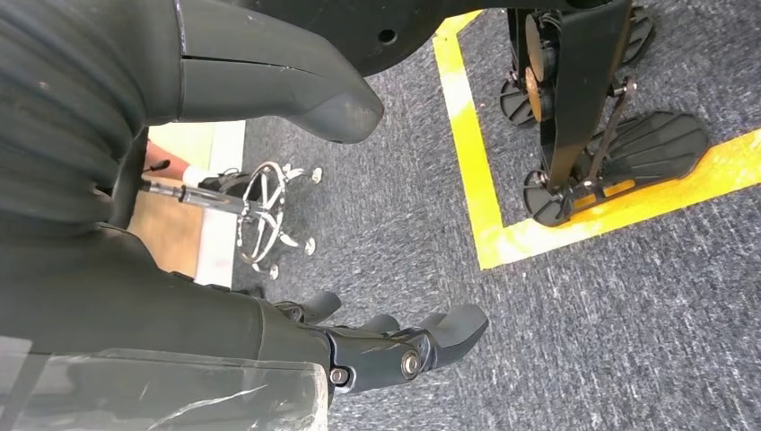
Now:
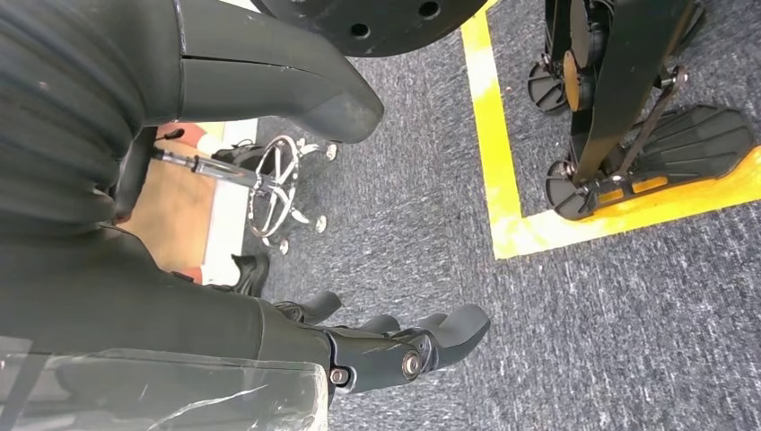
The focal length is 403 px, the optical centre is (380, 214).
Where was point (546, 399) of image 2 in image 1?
[539, 404]
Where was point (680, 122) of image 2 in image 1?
[641, 128]
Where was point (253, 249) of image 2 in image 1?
[243, 276]
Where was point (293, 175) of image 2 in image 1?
[280, 200]
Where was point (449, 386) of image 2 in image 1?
[444, 399]
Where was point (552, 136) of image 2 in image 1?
[526, 148]
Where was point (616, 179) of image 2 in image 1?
[587, 184]
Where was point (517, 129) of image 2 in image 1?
[493, 143]
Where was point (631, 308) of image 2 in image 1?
[612, 307]
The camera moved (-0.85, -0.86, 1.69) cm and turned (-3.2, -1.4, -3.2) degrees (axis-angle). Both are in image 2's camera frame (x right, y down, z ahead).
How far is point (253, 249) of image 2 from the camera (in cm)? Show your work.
Match in image 1: (243, 276)
Lens distortion: small
With the camera's turn undone = (243, 276) rotated by (3.2, 1.4, 3.2) degrees = (252, 245)
Parallax in y = 245 - 249 = -4 px, too small to triangulate
Estimated depth ≈ 123.4 cm
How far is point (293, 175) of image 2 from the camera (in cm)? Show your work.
Match in image 1: (280, 200)
Lens distortion: small
With the camera's turn undone = (280, 200) rotated by (3.2, 1.4, 3.2) degrees = (292, 172)
Parallax in y = 172 - 175 = -3 px, too small to triangulate
Estimated depth ≈ 111.3 cm
